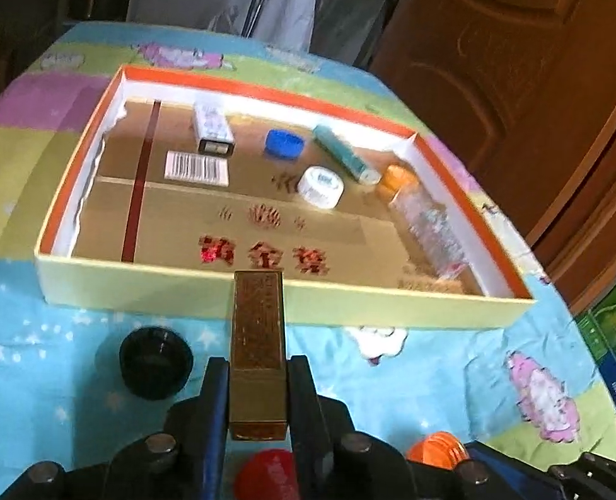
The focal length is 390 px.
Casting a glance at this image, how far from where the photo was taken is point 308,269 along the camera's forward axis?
0.735 feet

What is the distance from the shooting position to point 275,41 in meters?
1.405

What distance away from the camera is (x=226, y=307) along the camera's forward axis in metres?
0.170

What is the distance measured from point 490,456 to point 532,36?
811 millimetres

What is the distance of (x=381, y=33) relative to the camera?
1.159 metres

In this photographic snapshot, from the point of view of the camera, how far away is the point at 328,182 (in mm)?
267

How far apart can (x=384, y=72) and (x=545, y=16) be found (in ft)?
2.062

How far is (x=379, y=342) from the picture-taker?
0.674 ft

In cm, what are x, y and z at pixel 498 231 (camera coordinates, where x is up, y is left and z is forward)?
(2.1, -20.5, 38.0)

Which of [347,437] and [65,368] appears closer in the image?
[347,437]

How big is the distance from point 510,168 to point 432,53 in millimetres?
430

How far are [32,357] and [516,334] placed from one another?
0.307 meters

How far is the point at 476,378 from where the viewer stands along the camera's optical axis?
0.700ft

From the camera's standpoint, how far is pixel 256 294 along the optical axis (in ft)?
0.447

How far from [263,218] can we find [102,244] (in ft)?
0.320

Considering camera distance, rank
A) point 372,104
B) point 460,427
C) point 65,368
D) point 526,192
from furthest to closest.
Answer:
point 526,192 → point 372,104 → point 460,427 → point 65,368

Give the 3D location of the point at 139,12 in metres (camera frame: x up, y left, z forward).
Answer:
(1.269, 0.836, 1.610)

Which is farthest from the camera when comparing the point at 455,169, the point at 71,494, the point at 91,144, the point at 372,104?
the point at 372,104

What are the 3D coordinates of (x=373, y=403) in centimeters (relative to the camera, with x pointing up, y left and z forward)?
(-7.4, -3.3, 17.7)

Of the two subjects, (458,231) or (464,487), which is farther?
(458,231)

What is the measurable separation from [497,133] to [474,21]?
1.021 feet

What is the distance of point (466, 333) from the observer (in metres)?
0.239

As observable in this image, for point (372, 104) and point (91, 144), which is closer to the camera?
point (91, 144)
